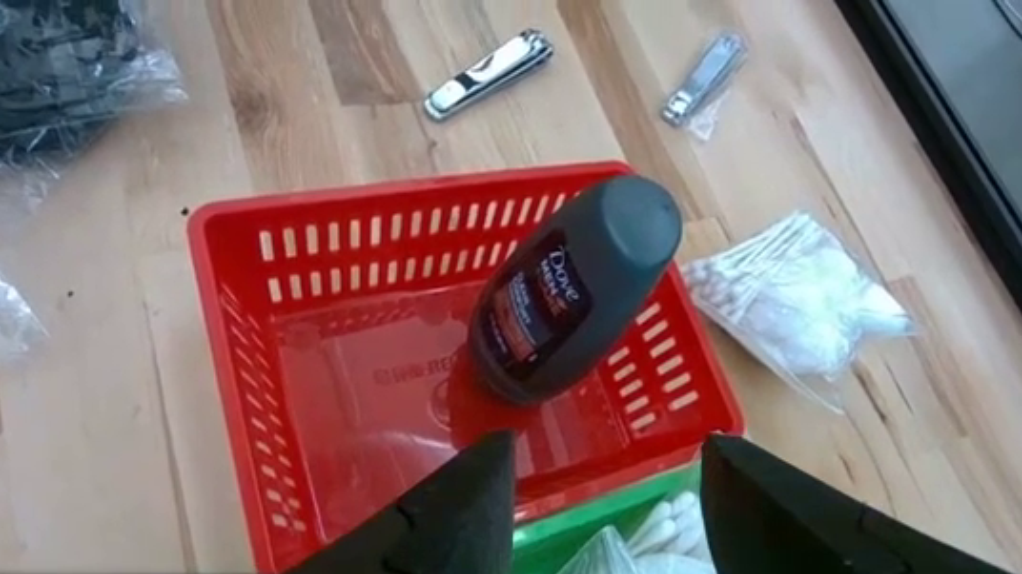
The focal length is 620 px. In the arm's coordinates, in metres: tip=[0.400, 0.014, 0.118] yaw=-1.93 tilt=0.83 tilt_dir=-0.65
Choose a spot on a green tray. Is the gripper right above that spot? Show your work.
Green tray: at (546, 542)
Going straight down, the gripper lands at: (469, 541)
Error right in the picture: about 0.012 m
Error up in the picture: about -0.006 m
Picture right, in the arm's axes = (cos(yaw), sin(yaw)) = (cos(-1.93), sin(-1.93)) = (-0.352, -0.936)
Picture up, in the arm's axes = (-sin(yaw), cos(yaw)) = (0.936, -0.352)
Move = error right * picture right + error up * picture up = 0.012 * (-0.352, -0.936) + (-0.006) * (0.936, -0.352) = (-0.010, -0.009) m
New position = tip + move = (0.400, 0.014) + (-0.010, -0.009) = (0.390, 0.005) m
Length of the move = sqrt((-0.010)^2 + (-0.009)^2) = 0.013 m
Lined up (within 0.02 m)? 0.013 < 0.02, so yes
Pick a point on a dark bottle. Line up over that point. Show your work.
Dark bottle: at (572, 285)
Going straight down, the gripper lands at: (469, 541)
Error right in the picture: about 0.008 m
Error up in the picture: about 0.058 m
Picture right, in the arm's axes = (cos(yaw), sin(yaw)) = (cos(-1.93), sin(-1.93)) = (-0.352, -0.936)
Picture up, in the arm's axes = (-sin(yaw), cos(yaw)) = (0.936, -0.352)
Move = error right * picture right + error up * picture up = 0.008 * (-0.352, -0.936) + 0.058 * (0.936, -0.352) = (0.051, -0.028) m
New position = tip + move = (0.400, 0.014) + (0.051, -0.028) = (0.451, -0.014) m
Length of the move = sqrt(0.051^2 + (-0.028)^2) = 0.058 m
Lined up before moving (within 0.02 m)? 0.058 >= 0.02, so no
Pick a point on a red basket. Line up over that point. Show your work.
Red basket: at (344, 273)
Going straight down, the gripper lands at: (469, 541)
Error right in the picture: about -0.055 m
Error up in the picture: about 0.089 m
Picture right, in the arm's axes = (cos(yaw), sin(yaw)) = (cos(-1.93), sin(-1.93)) = (-0.352, -0.936)
Picture up, in the arm's axes = (-sin(yaw), cos(yaw)) = (0.936, -0.352)
Move = error right * picture right + error up * picture up = -0.055 * (-0.352, -0.936) + 0.089 * (0.936, -0.352) = (0.103, 0.020) m
New position = tip + move = (0.400, 0.014) + (0.103, 0.020) = (0.503, 0.034) m
Length of the move = sqrt(0.103^2 + 0.020^2) = 0.105 m
Lined up before moving (within 0.02 m)? 0.105 >= 0.02, so no
